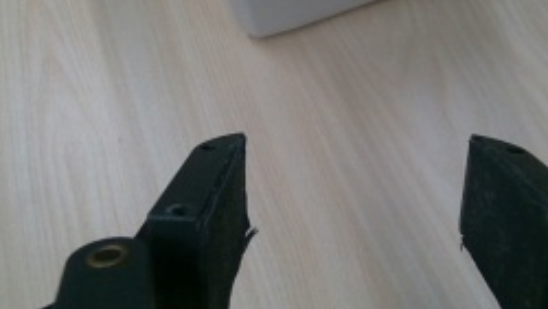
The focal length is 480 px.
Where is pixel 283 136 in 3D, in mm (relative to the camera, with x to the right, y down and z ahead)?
(5, -9, 234)

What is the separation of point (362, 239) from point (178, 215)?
0.156m

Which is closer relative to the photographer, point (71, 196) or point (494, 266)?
point (494, 266)

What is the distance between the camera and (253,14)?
0.731ft

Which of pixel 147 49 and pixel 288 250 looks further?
pixel 147 49

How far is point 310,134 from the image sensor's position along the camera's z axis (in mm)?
233

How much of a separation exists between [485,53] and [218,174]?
198mm

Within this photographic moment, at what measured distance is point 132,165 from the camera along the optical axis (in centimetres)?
23.9

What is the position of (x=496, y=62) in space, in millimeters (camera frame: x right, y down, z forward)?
(113, -47, 233)

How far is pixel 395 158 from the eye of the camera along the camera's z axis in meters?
0.225

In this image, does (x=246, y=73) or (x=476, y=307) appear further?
(x=246, y=73)

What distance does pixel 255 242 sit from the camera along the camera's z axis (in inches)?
8.71

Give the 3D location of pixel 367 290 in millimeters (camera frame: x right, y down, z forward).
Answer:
(41, 60, 209)

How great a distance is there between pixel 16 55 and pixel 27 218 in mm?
91

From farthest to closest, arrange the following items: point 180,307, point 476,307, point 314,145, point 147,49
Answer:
point 147,49 → point 314,145 → point 476,307 → point 180,307

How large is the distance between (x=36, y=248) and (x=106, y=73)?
0.305 feet

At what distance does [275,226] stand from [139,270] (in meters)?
0.158

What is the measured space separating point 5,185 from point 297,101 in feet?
0.490

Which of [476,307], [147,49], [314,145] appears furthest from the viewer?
[147,49]

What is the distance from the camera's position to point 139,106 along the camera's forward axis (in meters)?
0.249

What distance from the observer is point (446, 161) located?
0.728 feet

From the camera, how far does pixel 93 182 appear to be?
0.239 meters

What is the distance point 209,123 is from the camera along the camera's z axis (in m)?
0.241
